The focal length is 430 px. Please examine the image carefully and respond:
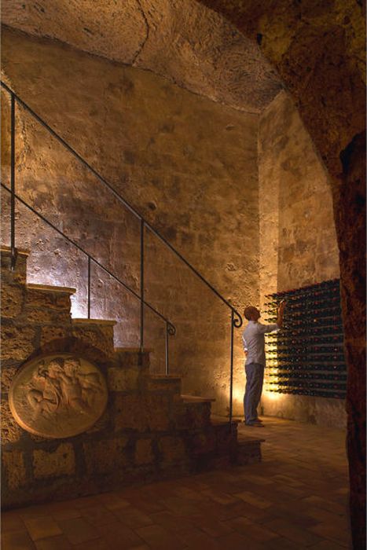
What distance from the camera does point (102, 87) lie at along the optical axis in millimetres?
6035

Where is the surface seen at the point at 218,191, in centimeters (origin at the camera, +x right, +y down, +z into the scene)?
(57, -135, 684)

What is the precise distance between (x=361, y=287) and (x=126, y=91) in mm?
5656

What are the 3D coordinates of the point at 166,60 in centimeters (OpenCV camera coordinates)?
(-26, -317, 629)

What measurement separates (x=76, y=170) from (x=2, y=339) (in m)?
3.47

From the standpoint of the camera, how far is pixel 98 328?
307 cm

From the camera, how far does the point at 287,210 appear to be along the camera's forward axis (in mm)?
6648

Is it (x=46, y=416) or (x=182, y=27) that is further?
(x=182, y=27)

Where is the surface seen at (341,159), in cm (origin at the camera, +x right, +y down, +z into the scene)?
(59, -43, 158)

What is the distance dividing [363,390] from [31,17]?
19.5 ft

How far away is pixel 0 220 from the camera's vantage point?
4.89 metres

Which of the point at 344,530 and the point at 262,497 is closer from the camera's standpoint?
the point at 344,530

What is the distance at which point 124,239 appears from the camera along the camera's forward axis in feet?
19.2

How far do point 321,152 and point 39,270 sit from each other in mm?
4165

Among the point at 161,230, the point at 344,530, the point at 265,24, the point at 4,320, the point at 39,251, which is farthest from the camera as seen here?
the point at 161,230

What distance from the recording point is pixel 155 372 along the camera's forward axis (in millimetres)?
5641

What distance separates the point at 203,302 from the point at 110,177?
2.23 metres

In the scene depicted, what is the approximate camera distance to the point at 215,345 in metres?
6.38

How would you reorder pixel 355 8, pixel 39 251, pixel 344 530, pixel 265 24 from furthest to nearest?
pixel 39 251
pixel 344 530
pixel 265 24
pixel 355 8

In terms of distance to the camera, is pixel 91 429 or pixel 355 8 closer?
pixel 355 8

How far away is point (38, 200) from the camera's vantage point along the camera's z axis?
5320 mm

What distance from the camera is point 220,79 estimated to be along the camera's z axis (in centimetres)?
670

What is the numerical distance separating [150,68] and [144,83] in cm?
25
